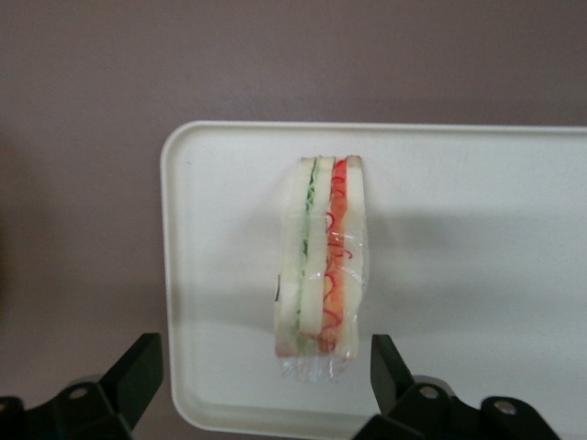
Relative to the camera, what is the 3D location of the sandwich? Give three values in cm along the axes x right, y down, z forward. (1.4, 2.4, 21.0)
